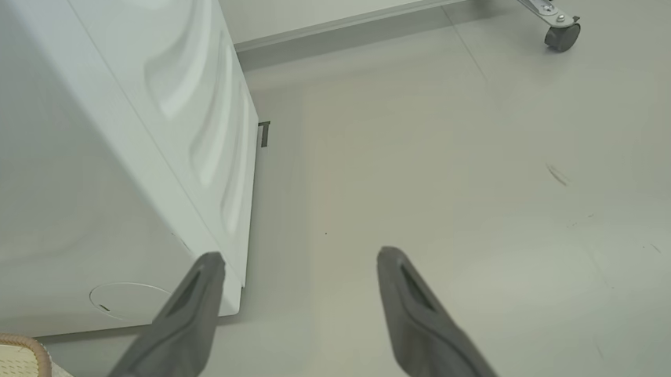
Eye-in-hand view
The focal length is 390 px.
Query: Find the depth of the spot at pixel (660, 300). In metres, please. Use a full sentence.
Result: The camera's distance to the spot at pixel (660, 300) comes out to 0.422 meters.
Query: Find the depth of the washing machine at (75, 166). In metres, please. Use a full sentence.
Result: The camera's distance to the washing machine at (75, 166) comes out to 0.264 meters.
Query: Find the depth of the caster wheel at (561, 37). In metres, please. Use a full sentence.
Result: The camera's distance to the caster wheel at (561, 37) comes out to 0.692 meters.
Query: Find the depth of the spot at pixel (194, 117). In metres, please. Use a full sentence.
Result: The camera's distance to the spot at pixel (194, 117) comes out to 0.414 meters.
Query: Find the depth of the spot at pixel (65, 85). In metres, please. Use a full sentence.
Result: The camera's distance to the spot at pixel (65, 85) comes out to 0.221 meters.
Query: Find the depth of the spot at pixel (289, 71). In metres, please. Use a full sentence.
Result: The camera's distance to the spot at pixel (289, 71) comes out to 0.849 meters.
